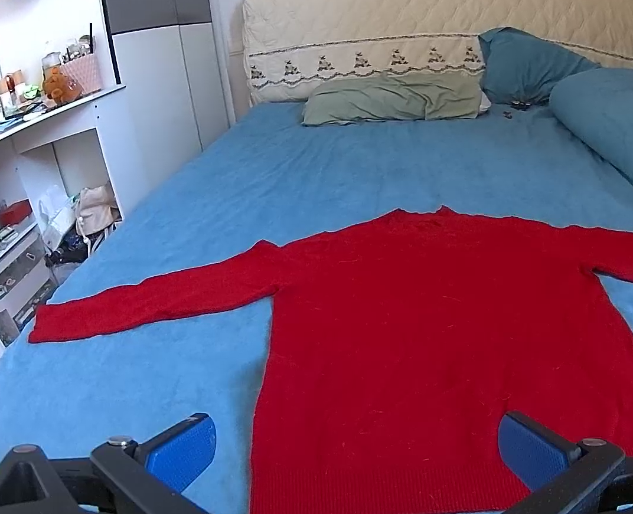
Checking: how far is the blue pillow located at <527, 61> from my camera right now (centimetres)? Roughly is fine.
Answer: Roughly 145 centimetres.
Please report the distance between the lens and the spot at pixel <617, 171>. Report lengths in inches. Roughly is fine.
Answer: Roughly 35 inches.
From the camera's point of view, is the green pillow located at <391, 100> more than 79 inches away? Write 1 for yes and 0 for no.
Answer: 0
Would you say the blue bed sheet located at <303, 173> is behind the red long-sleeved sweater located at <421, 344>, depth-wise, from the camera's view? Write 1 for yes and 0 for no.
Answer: 1
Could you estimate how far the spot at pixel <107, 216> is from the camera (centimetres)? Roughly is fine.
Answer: Roughly 120 centimetres.
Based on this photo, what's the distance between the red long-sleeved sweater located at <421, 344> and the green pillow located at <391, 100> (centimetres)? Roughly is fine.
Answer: Roughly 116 centimetres.
